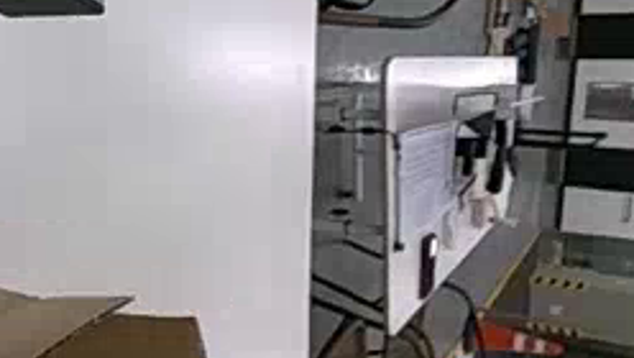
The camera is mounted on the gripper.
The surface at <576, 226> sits 9.47 m from the camera.
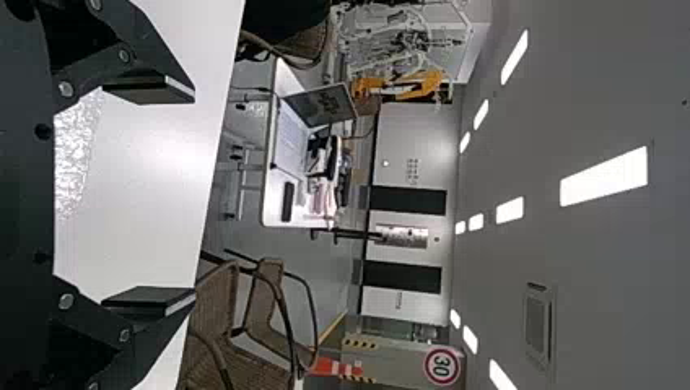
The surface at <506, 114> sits 5.75 m from the camera.
